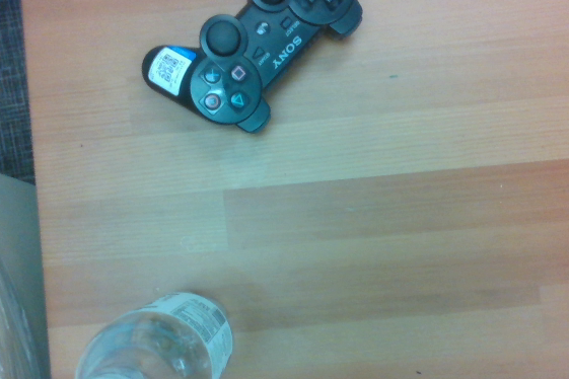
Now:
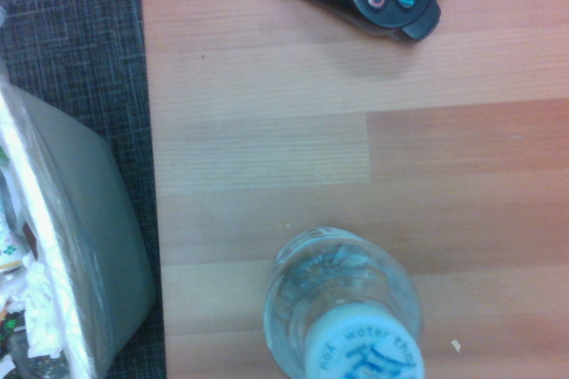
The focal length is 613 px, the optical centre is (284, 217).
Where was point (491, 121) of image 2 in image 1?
[329, 194]
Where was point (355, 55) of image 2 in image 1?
[212, 142]
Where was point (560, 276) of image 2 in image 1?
[392, 326]
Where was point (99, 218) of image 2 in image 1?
[36, 274]
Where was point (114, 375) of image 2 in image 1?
out of view
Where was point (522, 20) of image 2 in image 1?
[352, 109]
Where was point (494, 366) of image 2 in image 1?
out of view
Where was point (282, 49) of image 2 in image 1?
[150, 138]
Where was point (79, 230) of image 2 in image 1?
[6, 289]
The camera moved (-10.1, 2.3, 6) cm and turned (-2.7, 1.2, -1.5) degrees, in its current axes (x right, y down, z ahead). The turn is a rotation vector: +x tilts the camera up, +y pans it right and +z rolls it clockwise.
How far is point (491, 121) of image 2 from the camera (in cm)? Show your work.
In image 1: (329, 194)
Lens distortion: small
Corrected for the turn = (329, 194) rotated by (2.7, -1.2, 1.5) degrees = (317, 166)
Parallax in x = 317 - 491 = -174 px
Pixels from centre = 317 - 284 = 33 px
Depth = (focal length × move right - pixels from centre × move ahead) / parallax = (613 × (-10.1) - 33 × 6) / (-174) = (-6191.3 - 198) / (-174) = -6389.3 / (-174) = 36.7 cm
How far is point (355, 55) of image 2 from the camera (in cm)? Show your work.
In image 1: (212, 142)
Lens distortion: small
Corrected for the turn = (212, 142) rotated by (2.7, -1.2, 1.5) degrees = (201, 110)
Parallax in x = 201 - 355 = -154 px
Pixels from centre = 201 - 284 = -83 px
Depth = (focal length × move right - pixels from centre × move ahead) / parallax = (613 × (-10.1) - (-83) × 6) / (-154) = (-6191.3 - (-498)) / (-154) = -5693.3 / (-154) = 37.0 cm
